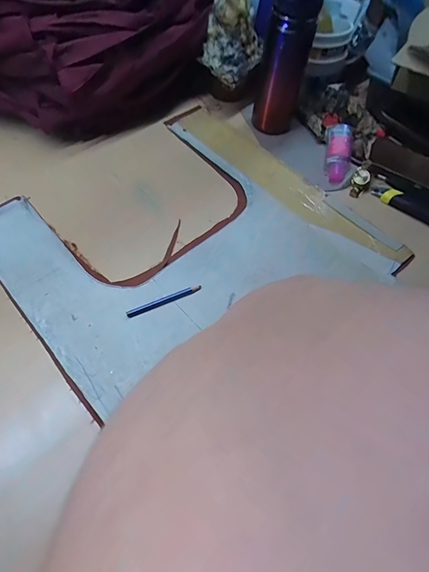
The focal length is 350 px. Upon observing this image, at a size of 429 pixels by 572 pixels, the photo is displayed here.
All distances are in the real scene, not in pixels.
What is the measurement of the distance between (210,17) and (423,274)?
576mm

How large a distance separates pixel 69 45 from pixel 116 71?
68 mm

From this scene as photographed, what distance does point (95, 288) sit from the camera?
46.4 centimetres

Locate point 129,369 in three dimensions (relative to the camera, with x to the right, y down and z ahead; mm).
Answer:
(-100, 98, 415)

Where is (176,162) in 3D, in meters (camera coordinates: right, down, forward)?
(-0.062, -0.202, 0.579)

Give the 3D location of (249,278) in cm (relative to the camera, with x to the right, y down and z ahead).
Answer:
(4.9, -1.0, 48.6)

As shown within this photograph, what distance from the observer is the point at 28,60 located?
1.625ft

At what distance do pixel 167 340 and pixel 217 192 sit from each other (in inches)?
10.35

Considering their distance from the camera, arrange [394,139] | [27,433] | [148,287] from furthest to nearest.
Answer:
[394,139] → [148,287] → [27,433]

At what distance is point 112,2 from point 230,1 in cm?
18.4

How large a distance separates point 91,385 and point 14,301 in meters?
0.158

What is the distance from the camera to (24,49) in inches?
19.26

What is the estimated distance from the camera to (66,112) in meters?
0.548

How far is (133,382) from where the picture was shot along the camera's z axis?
0.406m

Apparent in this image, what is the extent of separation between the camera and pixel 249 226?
0.524m

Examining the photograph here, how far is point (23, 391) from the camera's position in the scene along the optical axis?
40.2cm

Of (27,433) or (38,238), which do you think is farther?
(38,238)

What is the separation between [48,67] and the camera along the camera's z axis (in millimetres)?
494

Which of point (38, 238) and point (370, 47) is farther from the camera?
point (370, 47)

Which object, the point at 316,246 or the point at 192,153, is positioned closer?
the point at 316,246

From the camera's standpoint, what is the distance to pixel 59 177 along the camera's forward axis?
56.1 centimetres

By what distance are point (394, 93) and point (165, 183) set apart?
39.7 centimetres

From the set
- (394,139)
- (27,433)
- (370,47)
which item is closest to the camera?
(27,433)
